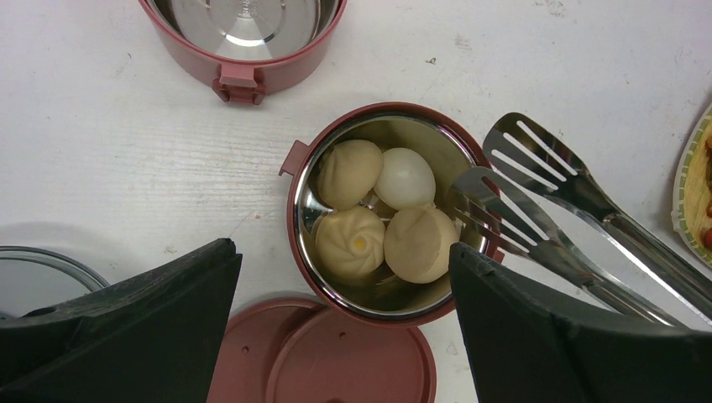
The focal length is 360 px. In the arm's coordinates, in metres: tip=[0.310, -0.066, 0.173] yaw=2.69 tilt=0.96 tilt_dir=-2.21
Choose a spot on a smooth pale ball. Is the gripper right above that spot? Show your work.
Smooth pale ball: at (404, 188)
Spot straight below the gripper: (298, 234)
Offset right in the picture ≈ 0.076 m
Offset up in the picture ≈ 0.037 m
Picture right, in the arm's axes = (cos(yaw), sin(yaw)) = (cos(2.69), sin(2.69)) = (-0.900, 0.436)
Picture up, in the arm's axes = (-sin(yaw), cos(yaw)) = (-0.436, -0.900)
Move = offset right × picture right + offset up × picture up = 0.076 × (-0.900, 0.436) + 0.037 × (-0.436, -0.900) = (-0.085, 0.000) m
New position = tip + move = (0.310, -0.066) + (-0.085, 0.000) = (0.225, -0.066) m
Length of the move = √((-0.085)² + 0.000²) = 0.085 m
Lined up (within 0.02 m)? 0.085 ≥ 0.02, so no
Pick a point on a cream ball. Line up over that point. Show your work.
Cream ball: at (352, 163)
Spot straight below the gripper: (298, 234)
Offset right in the picture ≈ 0.031 m
Offset up in the picture ≈ 0.053 m
Picture right, in the arm's axes = (cos(yaw), sin(yaw)) = (cos(2.69), sin(2.69)) = (-0.900, 0.436)
Picture up, in the arm's axes = (-sin(yaw), cos(yaw)) = (-0.436, -0.900)
Move = offset right × picture right + offset up × picture up = 0.031 × (-0.900, 0.436) + 0.053 × (-0.436, -0.900) = (-0.051, -0.034) m
New position = tip + move = (0.310, -0.066) + (-0.051, -0.034) = (0.259, -0.100) m
Length of the move = √((-0.051)² + (-0.034)²) = 0.061 m
Lined up already (within 0.02 m)? 0.061 ≥ 0.02, so no
